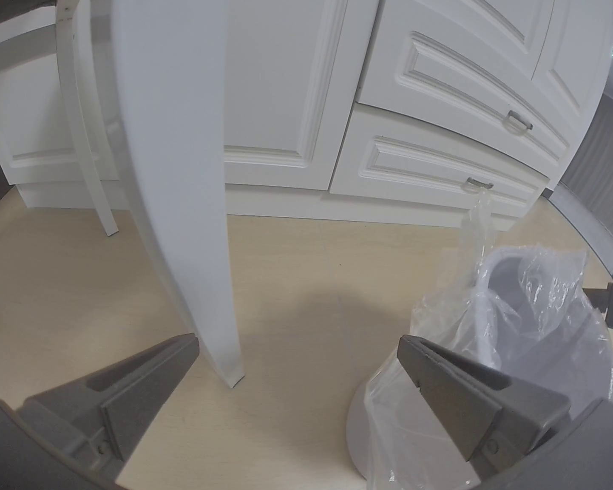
Estimate the true distance between pixel (285, 376) and pixel (437, 76).
51.1cm
Does the gap between the lens and pixel (288, 175) exceed 60cm? Reply YES or NO.
NO
What's the distance to pixel (281, 236) from the camera position?
44.6cm
Which one is closer up, pixel (408, 239) or pixel (393, 314)?
Pixel (393, 314)
How far from the camera would you say pixel (239, 244) is?
40.8cm
Not the pixel distance, the real one: how far is pixel (393, 314) from pixel (288, 175)?
31.5cm
Depth of pixel (437, 76) from the viewer?
27.0cm
Is pixel (285, 376) less than 64cm from the camera? Reply YES or NO.
YES
